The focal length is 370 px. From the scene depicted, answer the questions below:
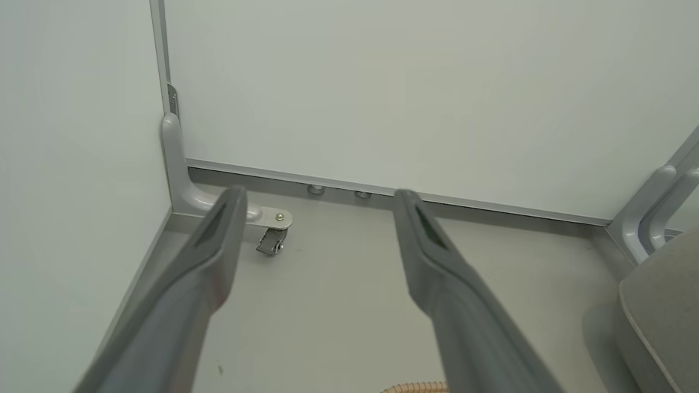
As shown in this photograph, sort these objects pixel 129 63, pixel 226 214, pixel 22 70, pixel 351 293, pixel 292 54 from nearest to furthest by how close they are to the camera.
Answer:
1. pixel 226 214
2. pixel 22 70
3. pixel 129 63
4. pixel 292 54
5. pixel 351 293

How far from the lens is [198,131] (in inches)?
25.64

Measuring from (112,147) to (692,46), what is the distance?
0.853 m

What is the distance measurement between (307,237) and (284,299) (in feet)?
0.481

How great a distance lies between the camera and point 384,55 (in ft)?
1.911

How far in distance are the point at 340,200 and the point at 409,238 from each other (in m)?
0.727

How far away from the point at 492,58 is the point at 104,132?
0.560 meters

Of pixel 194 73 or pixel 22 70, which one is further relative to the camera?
pixel 194 73

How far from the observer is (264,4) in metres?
0.516

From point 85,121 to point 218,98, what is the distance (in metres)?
0.318

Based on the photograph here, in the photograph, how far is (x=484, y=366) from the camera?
0.071m

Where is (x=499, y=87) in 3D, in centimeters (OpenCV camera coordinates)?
(24.8, -18.3, 63.0)

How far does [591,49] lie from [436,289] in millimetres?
669

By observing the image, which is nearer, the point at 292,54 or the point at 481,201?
the point at 292,54

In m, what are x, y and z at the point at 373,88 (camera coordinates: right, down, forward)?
(0.041, -0.182, 0.619)

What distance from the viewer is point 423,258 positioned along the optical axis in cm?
9.2

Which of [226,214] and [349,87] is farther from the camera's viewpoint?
[349,87]

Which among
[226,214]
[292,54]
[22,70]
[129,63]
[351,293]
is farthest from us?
[351,293]

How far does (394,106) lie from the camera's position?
64.3 centimetres

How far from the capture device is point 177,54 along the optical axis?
554mm

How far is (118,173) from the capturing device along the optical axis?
0.394m

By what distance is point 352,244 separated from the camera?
0.738 metres

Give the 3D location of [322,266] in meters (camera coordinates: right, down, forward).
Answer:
(-0.051, 0.129, 0.683)
